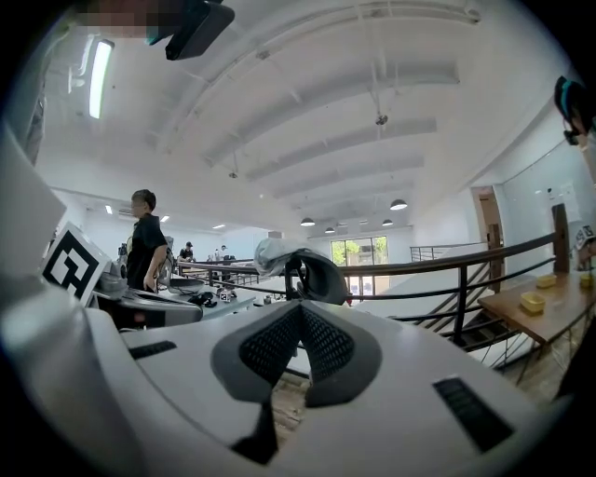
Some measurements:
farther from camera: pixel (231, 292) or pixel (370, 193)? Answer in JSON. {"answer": "pixel (370, 193)"}
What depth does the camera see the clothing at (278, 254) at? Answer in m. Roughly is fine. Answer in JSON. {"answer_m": 0.4}
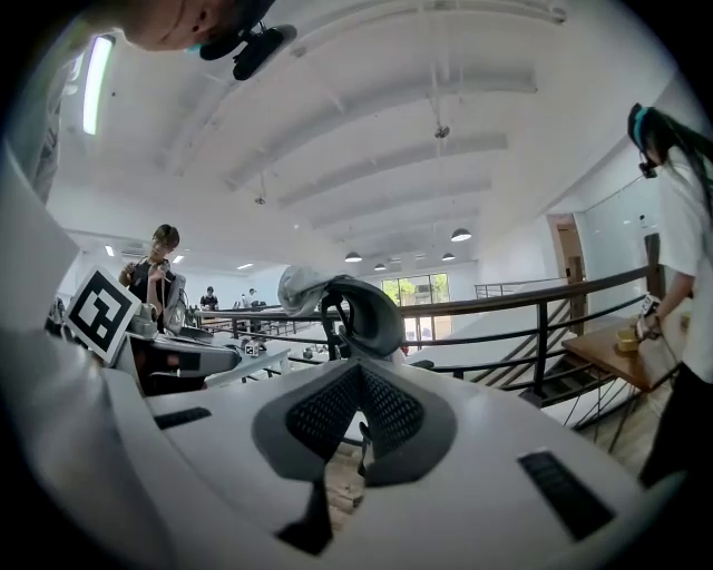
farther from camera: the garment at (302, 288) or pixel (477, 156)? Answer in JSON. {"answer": "pixel (477, 156)"}
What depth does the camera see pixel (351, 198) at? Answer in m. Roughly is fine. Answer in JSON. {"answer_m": 4.4}
